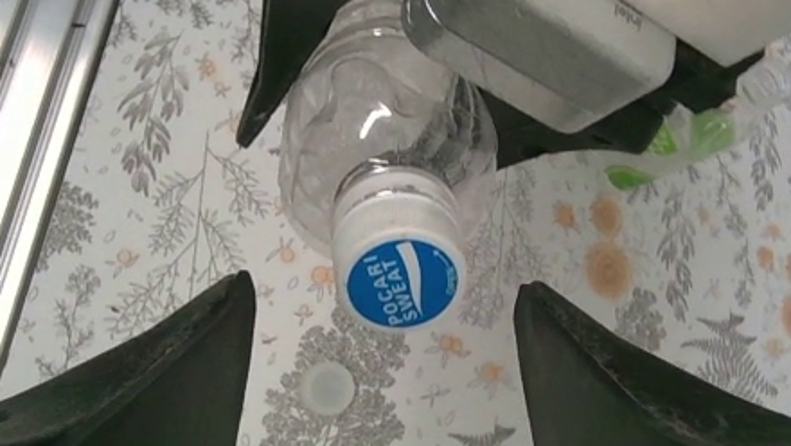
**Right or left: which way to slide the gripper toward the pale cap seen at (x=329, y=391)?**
left

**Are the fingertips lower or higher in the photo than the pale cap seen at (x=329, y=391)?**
higher

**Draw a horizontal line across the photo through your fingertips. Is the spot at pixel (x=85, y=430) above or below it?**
below

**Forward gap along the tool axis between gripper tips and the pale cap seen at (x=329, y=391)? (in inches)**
4

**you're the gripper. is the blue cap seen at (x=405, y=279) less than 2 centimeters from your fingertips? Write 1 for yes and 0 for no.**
1

